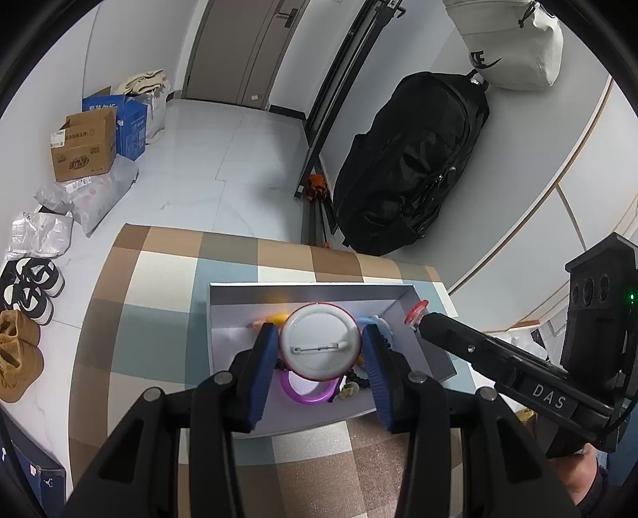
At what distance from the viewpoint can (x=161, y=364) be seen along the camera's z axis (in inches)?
5.97

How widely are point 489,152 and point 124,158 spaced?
125.7cm

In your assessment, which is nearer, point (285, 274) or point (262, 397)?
point (262, 397)

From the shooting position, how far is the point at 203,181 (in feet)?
3.188

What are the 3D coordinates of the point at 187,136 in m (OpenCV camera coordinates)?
(-0.807, -0.836, 1.188)

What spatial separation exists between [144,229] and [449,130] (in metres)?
0.471

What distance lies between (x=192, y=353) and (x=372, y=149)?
1.655ft

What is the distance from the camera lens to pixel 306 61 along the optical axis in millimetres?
1585

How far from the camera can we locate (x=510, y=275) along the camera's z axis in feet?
1.546

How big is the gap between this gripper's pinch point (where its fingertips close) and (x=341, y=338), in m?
0.021

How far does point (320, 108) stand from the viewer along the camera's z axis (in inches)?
66.81

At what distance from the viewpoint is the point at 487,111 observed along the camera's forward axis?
322 mm

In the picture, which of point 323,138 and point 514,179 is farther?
point 323,138

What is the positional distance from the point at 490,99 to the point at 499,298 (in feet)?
1.742

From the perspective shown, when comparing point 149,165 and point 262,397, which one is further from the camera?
point 149,165

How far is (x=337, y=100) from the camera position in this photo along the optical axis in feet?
2.457

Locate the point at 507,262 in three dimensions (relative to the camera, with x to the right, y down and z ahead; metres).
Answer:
(0.408, -0.019, 0.417)

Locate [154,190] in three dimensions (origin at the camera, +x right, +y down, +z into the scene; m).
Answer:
(-0.686, -0.340, 0.823)

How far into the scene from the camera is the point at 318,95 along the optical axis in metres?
1.683

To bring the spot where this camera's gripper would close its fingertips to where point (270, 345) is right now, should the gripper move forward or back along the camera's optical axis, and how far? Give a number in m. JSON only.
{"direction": "back", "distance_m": 0.028}

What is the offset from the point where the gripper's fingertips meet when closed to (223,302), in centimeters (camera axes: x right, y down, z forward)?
(-6.7, -1.3, 3.5)

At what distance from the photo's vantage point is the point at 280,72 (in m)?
1.648

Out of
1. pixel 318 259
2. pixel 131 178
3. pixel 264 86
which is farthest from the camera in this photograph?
pixel 264 86

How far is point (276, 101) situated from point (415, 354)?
242.0 cm

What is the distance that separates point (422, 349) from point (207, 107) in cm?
229.7

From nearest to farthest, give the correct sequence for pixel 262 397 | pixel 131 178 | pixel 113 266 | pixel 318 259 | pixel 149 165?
pixel 262 397, pixel 113 266, pixel 318 259, pixel 131 178, pixel 149 165

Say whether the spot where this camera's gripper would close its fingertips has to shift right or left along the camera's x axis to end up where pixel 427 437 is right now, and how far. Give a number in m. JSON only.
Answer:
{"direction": "right", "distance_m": 0.029}
